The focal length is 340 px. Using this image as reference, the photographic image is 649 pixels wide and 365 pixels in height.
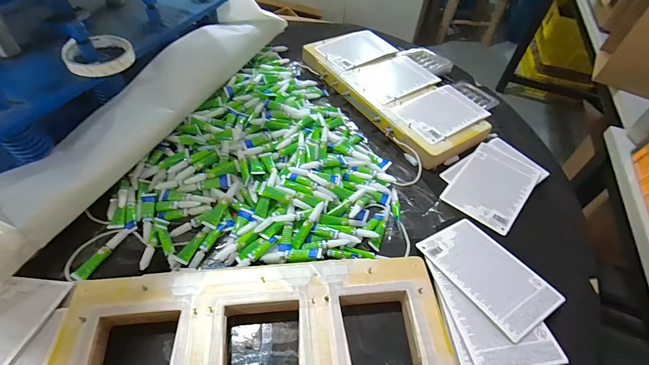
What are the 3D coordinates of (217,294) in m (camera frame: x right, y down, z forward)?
(-0.127, 0.133, 0.405)

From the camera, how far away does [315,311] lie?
1.320 feet

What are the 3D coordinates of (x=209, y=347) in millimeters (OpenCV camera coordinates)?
(-123, 178, 367)

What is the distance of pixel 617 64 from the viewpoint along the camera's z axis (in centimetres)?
83.3

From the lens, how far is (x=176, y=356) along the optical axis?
14.20 inches

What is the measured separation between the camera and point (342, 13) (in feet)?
8.349

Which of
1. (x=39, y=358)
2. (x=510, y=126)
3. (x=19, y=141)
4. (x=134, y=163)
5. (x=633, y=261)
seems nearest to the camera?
(x=39, y=358)

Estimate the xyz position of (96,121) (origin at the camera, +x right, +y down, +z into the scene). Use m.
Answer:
(-0.331, -0.088, 0.502)

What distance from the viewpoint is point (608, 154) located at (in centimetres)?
73.1

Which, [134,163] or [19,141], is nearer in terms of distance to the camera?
[19,141]

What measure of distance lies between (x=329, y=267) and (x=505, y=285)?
0.788 ft

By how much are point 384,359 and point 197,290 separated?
23.8cm

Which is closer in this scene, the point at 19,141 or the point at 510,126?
the point at 19,141

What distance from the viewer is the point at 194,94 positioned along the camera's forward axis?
597mm

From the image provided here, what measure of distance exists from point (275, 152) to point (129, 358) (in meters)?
0.339

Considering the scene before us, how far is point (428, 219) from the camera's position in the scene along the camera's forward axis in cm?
54.5

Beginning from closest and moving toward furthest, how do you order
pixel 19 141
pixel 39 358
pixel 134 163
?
pixel 39 358, pixel 19 141, pixel 134 163

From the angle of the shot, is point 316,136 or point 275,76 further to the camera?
point 275,76

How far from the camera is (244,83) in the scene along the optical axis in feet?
2.234

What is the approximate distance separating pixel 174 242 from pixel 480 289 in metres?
0.424

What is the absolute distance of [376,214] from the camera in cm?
53.6

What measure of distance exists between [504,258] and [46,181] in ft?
2.081

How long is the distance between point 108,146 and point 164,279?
0.721ft
